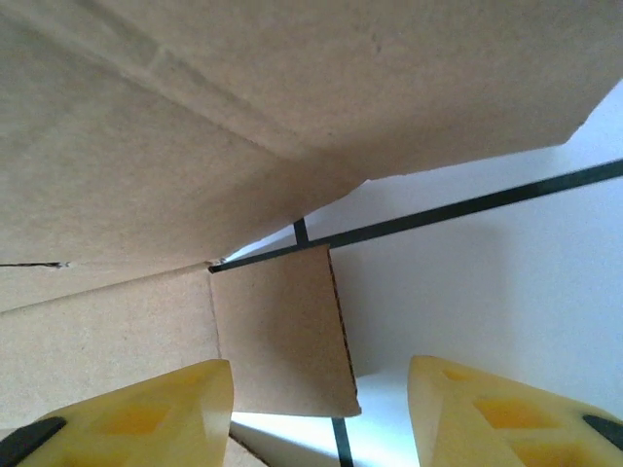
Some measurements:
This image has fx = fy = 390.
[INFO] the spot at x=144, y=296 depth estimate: 14.0 centimetres.
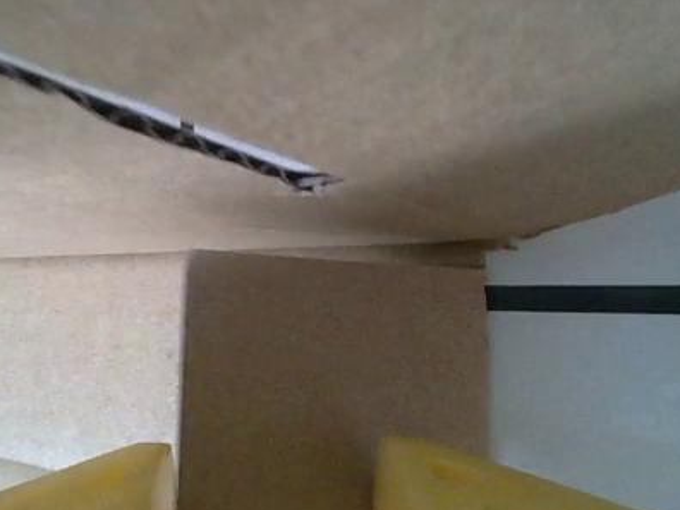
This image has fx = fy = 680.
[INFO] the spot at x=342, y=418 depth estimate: 9.4 centimetres.
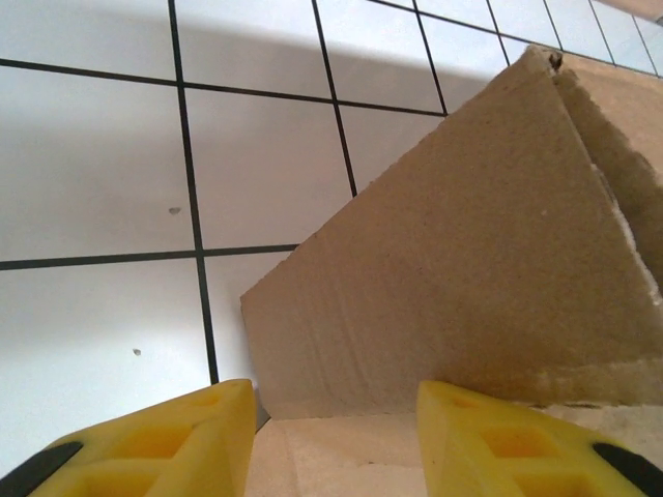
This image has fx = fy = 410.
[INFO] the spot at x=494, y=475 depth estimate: 5.6 centimetres.
